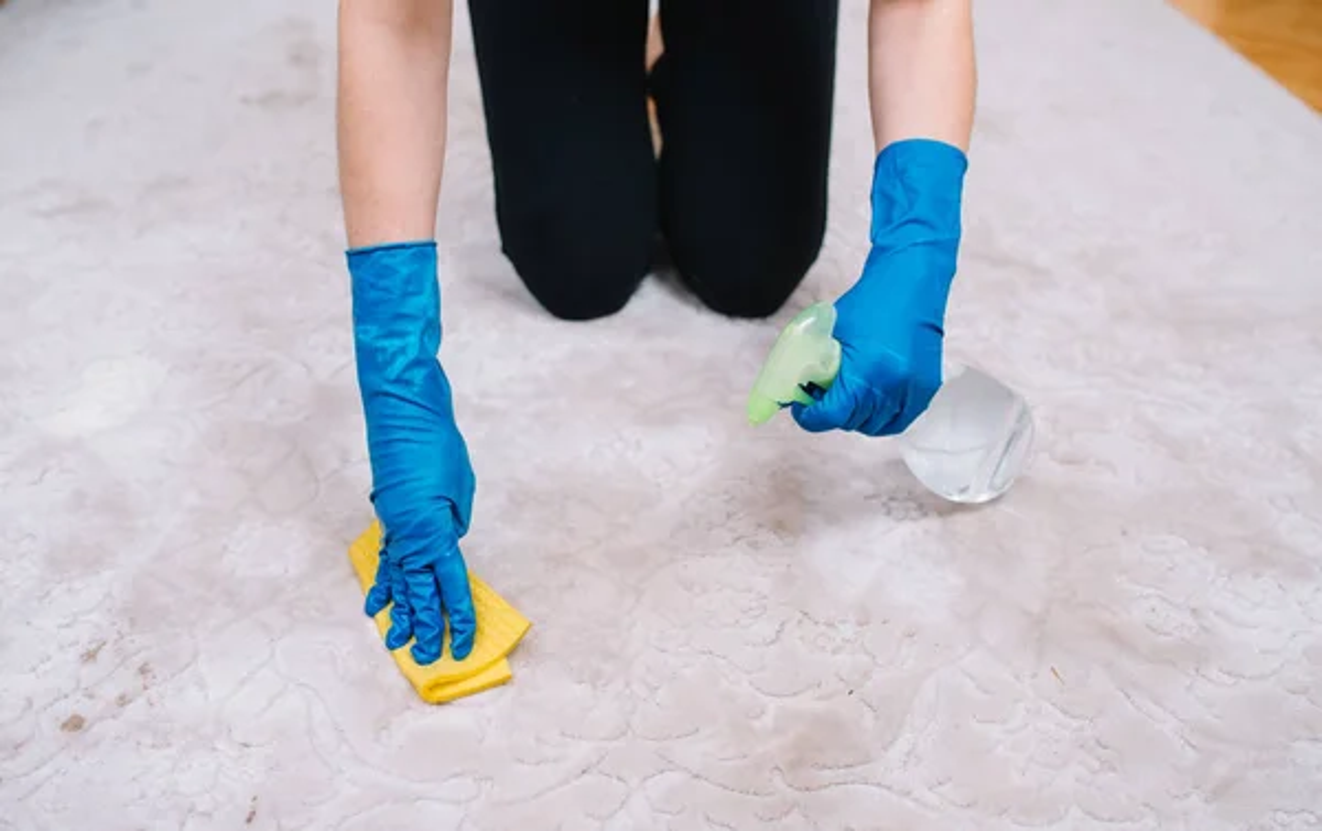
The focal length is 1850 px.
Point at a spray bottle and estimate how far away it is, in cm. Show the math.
Position in the image: (937, 439)
Edge pixels: (770, 353), (1027, 459)
Size in the image = sqrt((1027 - 770)^2 + (459 - 353)^2) = 278 px
Physical size: about 21.4 cm
Depth = focal length * physical size / size in the image = 1850 * 21.4 / 278 = 142.4 cm
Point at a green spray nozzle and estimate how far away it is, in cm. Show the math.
Position in the image: (796, 362)
Edge pixels: (756, 422), (833, 307)
Size in the image = sqrt((833 - 756)^2 + (422 - 307)^2) = 138 px
Physical size: about 9.5 cm
Depth = focal length * physical size / size in the image = 1850 * 9.5 / 138 = 127.4 cm
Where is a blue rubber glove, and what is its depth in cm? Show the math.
Position in the image: (413, 450)
Edge pixels: (395, 243), (430, 662)
Size in the image = sqrt((430 - 395)^2 + (662 - 243)^2) = 420 px
Physical size: about 29.9 cm
Depth = focal length * physical size / size in the image = 1850 * 29.9 / 420 = 131.7 cm
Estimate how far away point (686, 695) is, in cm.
129.5
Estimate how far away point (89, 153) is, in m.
1.859
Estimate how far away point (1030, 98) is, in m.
1.948
